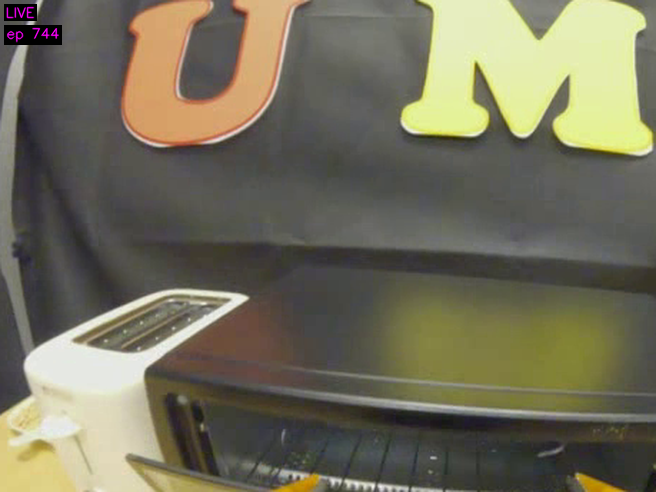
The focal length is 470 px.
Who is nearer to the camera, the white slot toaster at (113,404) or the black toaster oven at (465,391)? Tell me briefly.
the black toaster oven
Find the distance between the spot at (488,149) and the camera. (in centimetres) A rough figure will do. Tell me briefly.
54 centimeters from the camera.
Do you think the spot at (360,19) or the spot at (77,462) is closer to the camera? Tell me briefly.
The spot at (77,462).
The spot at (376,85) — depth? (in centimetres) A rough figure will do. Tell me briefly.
About 58 centimeters from the camera.
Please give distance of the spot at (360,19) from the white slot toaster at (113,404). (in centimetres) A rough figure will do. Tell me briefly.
The distance is about 60 centimeters.
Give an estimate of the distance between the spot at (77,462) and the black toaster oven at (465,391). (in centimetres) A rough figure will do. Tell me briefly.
Estimated: 27 centimeters.
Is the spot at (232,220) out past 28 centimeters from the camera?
yes
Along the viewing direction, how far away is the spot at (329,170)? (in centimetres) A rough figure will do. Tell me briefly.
Depth: 58 centimeters.
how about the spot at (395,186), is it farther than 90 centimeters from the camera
no
